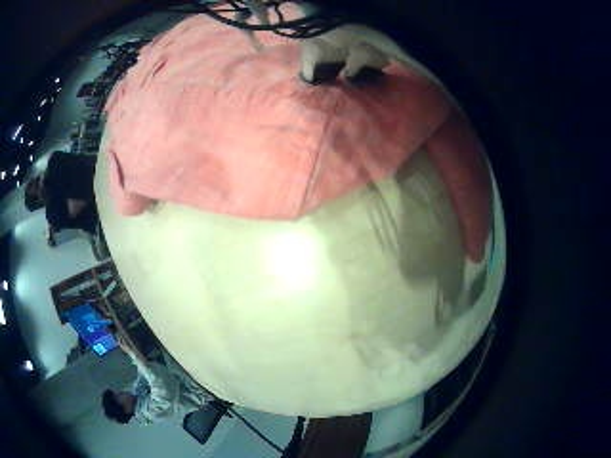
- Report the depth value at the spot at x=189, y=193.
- 0.06 metres.
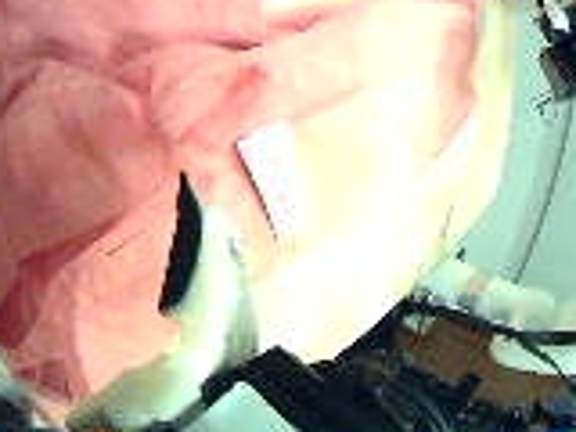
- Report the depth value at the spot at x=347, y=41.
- 0.15 metres.
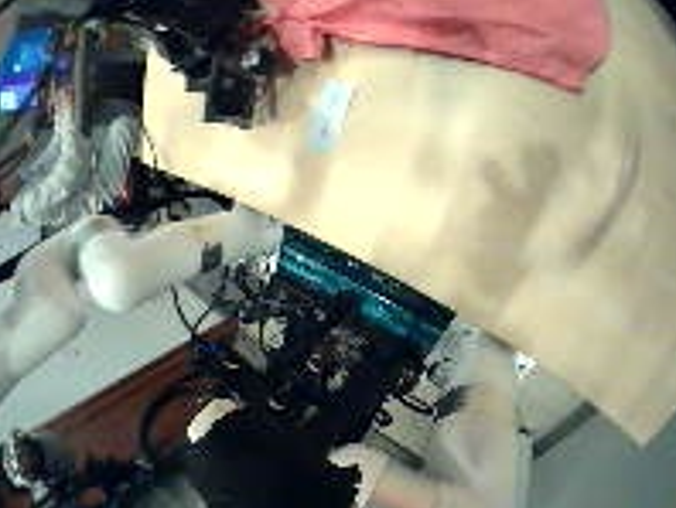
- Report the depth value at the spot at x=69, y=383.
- 0.88 metres.
